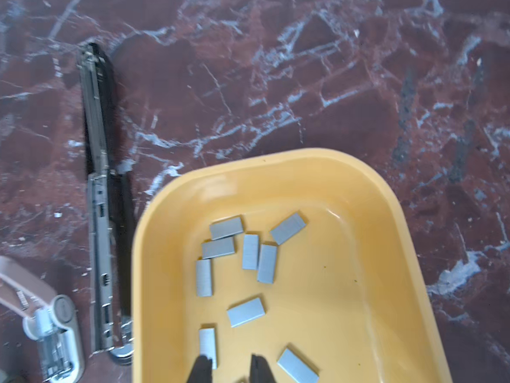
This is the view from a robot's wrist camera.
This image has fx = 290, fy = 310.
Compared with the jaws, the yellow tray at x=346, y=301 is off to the right.
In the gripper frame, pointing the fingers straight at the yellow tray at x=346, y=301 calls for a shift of 90 millimeters right and 71 millimeters down.
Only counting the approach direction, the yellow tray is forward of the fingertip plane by 99 millimeters.
